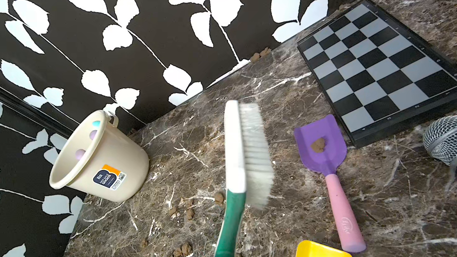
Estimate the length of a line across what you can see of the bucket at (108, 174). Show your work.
Actual size ≈ 25.5 cm
Edges: (65, 143), (144, 179)
Size in the image = √((144 - 65)² + (179 - 143)²) = 87 px
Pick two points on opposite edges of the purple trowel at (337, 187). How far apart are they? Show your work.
Actual size ≈ 19.6 cm
Edges: (311, 123), (363, 250)
Size in the image = √((363 - 311)² + (250 - 123)²) = 137 px
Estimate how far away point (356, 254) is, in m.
0.269
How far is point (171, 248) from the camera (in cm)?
44.6
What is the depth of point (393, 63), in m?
0.327
